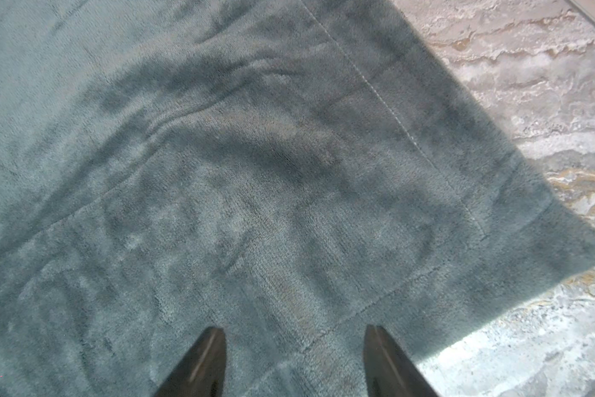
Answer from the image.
<question>Give the horizontal offset in the image from the fingertips to the pillowcase at (170, 148). (in cm) Tell me briefly.</question>
<answer>For the pillowcase at (170, 148): 10.9 cm to the left.</answer>
<question>Where does the pillowcase at (170, 148) lie vertically with respect to the gripper's line of approach, according to the wrist camera? (in cm) Tell me briefly.</question>
<answer>Just 0.6 cm up.</answer>
<question>How far away does the pillowcase at (170, 148) sit from the point where this was shot? (in cm) Answer in a sentence.</question>
<answer>It's about 23.2 cm away.</answer>
